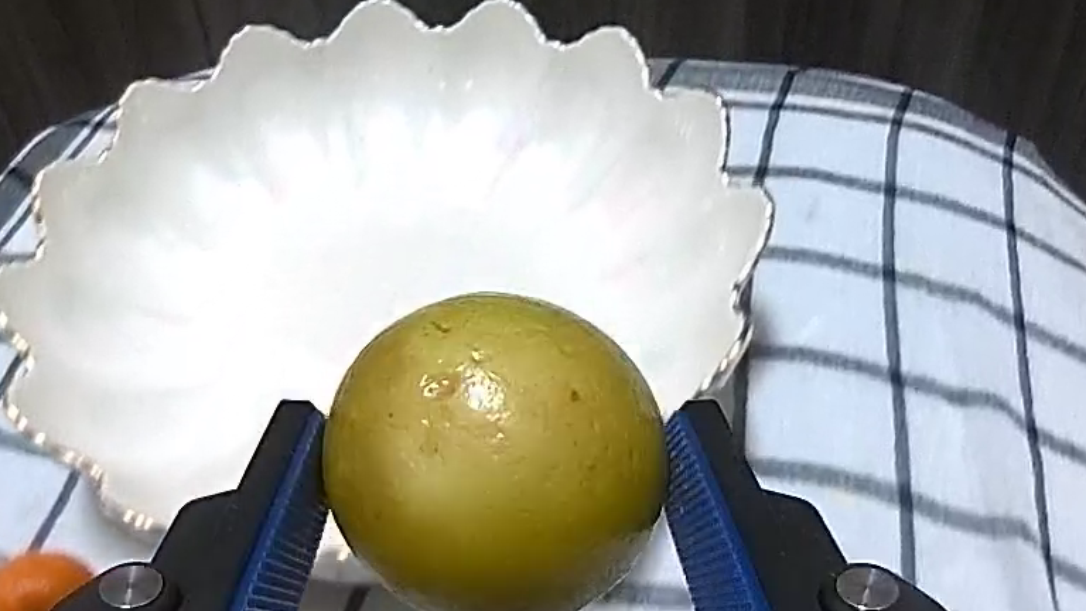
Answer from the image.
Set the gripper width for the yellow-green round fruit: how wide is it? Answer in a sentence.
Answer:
My estimate is 4.3 cm.
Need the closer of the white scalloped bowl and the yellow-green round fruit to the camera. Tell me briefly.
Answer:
Looks like the yellow-green round fruit.
